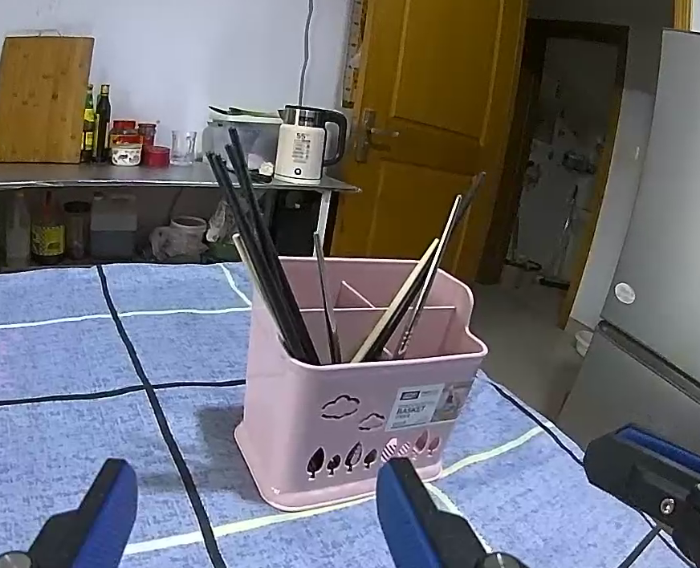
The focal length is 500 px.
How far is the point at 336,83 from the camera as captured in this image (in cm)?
191.6

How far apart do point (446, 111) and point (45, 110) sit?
142.3cm

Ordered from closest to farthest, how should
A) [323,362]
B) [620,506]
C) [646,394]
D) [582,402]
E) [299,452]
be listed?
[299,452], [323,362], [620,506], [646,394], [582,402]

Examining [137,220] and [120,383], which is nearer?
[120,383]

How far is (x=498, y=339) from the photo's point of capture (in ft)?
8.440

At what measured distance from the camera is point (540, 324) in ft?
9.887

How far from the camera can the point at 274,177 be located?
58.00 inches

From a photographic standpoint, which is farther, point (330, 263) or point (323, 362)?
point (330, 263)

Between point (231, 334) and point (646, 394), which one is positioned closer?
point (231, 334)

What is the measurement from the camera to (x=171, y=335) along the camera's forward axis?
470mm

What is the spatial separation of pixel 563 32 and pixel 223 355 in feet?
11.571

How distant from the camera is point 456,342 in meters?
0.360

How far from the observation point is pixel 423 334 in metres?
0.359

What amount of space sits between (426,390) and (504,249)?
3.432 meters

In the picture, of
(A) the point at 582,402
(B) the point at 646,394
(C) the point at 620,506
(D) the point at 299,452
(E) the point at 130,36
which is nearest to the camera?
(D) the point at 299,452

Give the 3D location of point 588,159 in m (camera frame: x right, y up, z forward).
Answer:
(2.064, 1.085, 3.780)

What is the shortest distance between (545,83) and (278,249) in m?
2.800

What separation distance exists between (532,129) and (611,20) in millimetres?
1133

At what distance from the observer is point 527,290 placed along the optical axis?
3.667 meters

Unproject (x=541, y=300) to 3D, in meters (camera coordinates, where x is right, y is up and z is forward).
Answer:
(1.448, -0.091, 3.529)

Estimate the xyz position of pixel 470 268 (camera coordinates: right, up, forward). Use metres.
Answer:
(0.554, 0.079, 2.233)

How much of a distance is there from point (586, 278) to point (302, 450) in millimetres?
3098

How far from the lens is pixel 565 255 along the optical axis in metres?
3.905
